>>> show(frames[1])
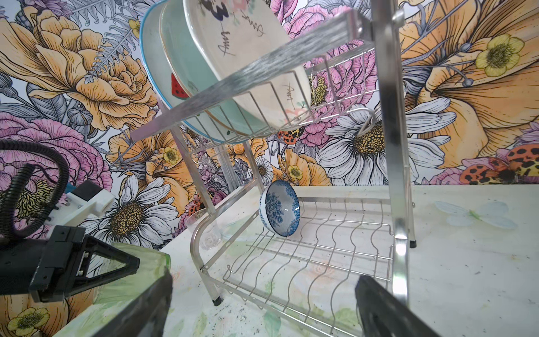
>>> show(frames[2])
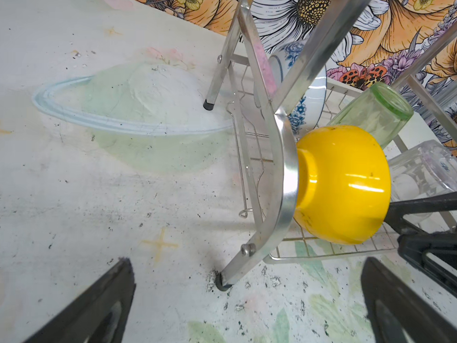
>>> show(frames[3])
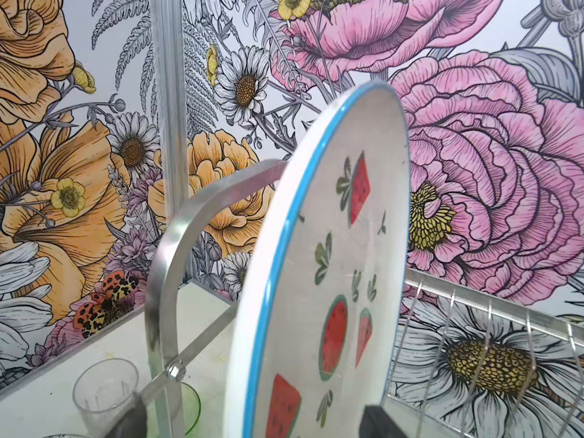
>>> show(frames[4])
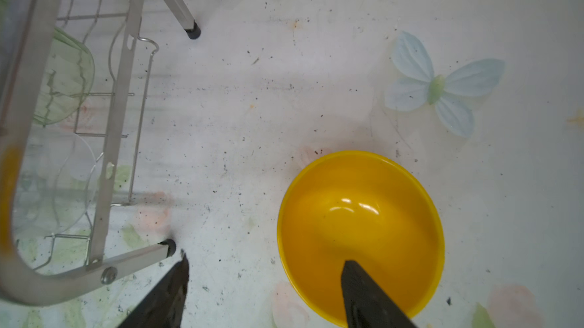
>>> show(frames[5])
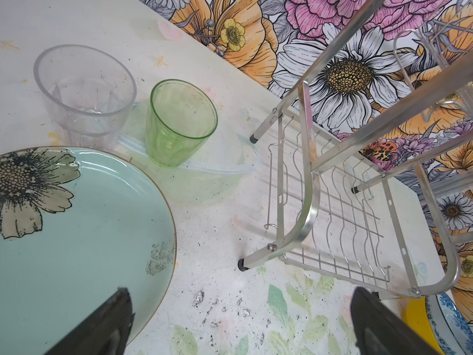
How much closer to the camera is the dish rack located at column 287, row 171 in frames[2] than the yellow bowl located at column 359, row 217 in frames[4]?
0.07 meters

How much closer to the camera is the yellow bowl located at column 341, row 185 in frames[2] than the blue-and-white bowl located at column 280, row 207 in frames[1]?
0.29 meters

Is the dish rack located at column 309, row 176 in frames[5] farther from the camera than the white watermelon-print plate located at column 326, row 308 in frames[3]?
Yes

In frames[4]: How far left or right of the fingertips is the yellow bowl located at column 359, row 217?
Right: 0.09 meters

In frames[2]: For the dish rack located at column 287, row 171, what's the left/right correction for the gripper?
Right: 0.02 meters

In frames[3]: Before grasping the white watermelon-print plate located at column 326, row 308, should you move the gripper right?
Yes

